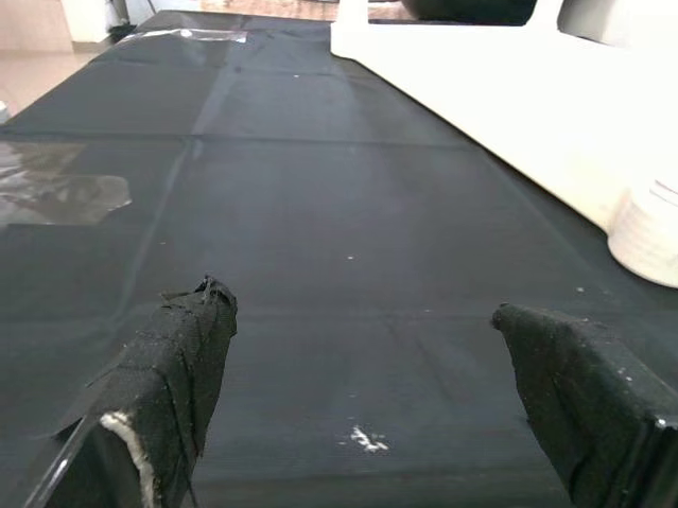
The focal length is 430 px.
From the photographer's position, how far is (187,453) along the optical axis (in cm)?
7.5

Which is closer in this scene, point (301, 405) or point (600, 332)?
point (600, 332)

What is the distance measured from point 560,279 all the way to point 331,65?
0.448 meters

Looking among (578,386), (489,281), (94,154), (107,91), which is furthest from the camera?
(107,91)

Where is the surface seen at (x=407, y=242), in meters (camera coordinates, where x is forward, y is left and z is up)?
(0.283, -0.045, 0.008)

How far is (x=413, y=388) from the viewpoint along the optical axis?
0.639 feet

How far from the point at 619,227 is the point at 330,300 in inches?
7.71

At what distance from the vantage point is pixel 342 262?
0.262m

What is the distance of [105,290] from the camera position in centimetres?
22.8

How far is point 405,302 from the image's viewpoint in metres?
0.238

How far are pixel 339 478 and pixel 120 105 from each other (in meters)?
0.404

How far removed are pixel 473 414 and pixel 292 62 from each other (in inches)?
20.94

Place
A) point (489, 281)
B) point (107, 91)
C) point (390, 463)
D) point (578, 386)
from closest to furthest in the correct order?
point (578, 386), point (390, 463), point (489, 281), point (107, 91)

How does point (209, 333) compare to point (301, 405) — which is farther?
point (301, 405)

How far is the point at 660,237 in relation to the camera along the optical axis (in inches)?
9.67

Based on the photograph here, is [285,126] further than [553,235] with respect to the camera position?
Yes

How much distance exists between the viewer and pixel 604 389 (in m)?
0.067

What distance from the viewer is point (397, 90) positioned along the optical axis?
52.5cm

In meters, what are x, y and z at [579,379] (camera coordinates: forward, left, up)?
(0.073, -0.041, -0.021)

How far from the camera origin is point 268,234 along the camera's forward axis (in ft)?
0.909

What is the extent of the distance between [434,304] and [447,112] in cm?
26.7

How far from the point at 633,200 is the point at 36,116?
1.575ft

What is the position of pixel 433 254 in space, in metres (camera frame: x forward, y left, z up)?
(0.276, -0.061, 0.000)
